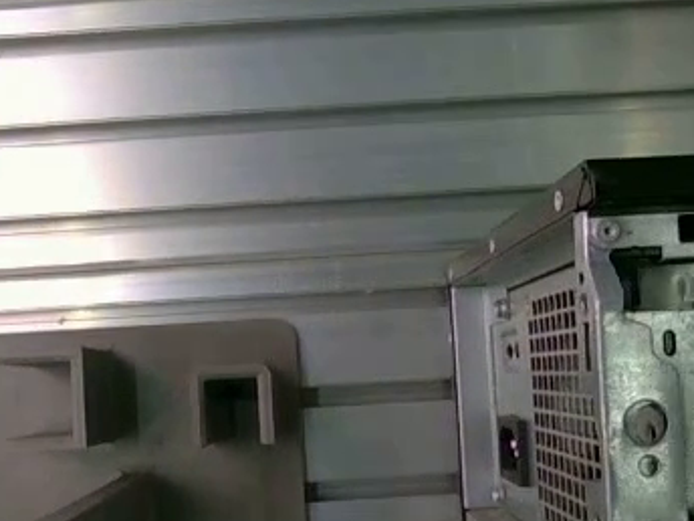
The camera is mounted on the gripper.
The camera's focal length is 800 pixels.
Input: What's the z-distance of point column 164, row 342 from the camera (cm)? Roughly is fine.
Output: 33 centimeters
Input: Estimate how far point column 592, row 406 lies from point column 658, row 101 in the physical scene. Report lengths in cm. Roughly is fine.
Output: 22 centimeters
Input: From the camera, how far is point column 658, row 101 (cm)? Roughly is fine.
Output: 36 centimeters
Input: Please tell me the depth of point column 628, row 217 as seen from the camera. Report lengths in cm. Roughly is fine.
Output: 18 centimeters
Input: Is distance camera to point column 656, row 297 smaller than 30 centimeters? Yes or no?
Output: yes
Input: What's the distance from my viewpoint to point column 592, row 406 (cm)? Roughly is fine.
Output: 18 centimeters
